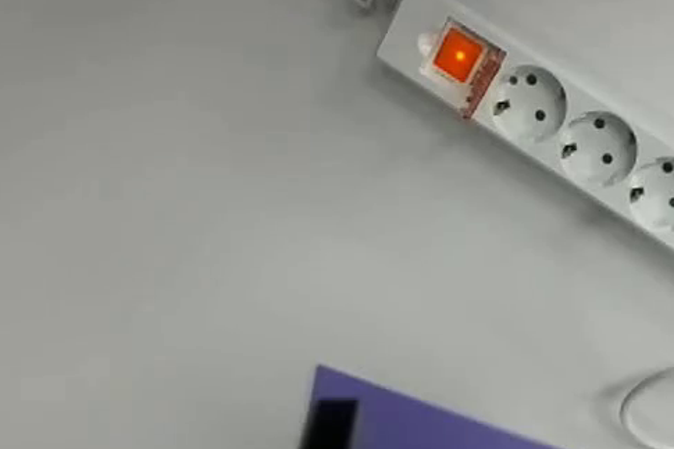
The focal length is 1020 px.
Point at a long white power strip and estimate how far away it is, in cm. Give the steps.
Pixel: (452, 53)
Edge pixels: (614, 213), (661, 141)
Span in the image = √((661 - 614)² + (213 - 141)²) = 86 px
Real span ≈ 4.3 cm
Distance = focal length · real span / span in the image = 1020 · 4.3 / 86 = 51.0 cm
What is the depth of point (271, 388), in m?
0.685
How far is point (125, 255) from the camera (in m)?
0.676
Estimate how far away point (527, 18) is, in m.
0.544
